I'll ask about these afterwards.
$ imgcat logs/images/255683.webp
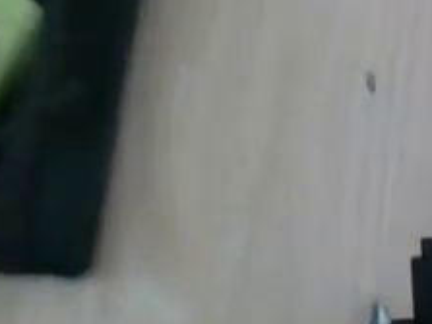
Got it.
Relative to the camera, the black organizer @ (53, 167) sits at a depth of 16.3 centimeters.
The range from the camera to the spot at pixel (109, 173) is 16.9 centimeters.
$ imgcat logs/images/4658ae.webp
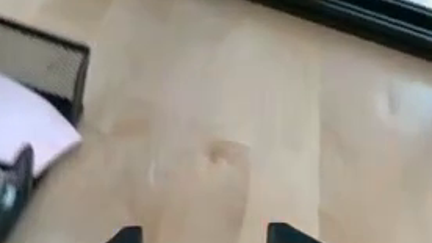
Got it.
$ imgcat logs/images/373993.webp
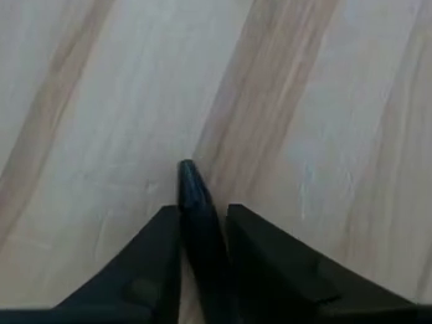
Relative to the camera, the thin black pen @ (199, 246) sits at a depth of 10.0 centimeters.
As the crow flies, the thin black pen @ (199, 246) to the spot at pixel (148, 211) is 1.7 centimeters.
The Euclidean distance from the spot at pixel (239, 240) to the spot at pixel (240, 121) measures 3.4 centimeters.
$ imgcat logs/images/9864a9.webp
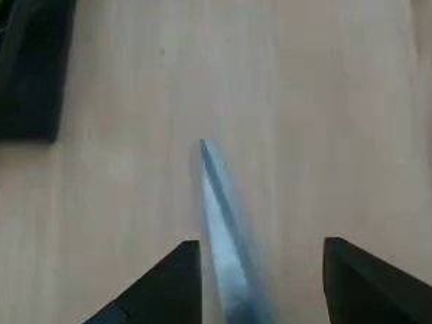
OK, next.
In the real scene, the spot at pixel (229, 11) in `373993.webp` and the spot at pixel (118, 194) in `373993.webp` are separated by 5.9 centimeters, point to point.
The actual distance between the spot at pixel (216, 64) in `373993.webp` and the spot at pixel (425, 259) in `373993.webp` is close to 7.7 centimeters.
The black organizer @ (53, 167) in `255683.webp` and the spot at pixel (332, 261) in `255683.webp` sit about 6.9 centimeters from each other.
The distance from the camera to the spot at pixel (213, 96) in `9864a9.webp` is 15.7 centimeters.
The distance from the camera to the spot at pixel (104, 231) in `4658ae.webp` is 26.2 centimeters.
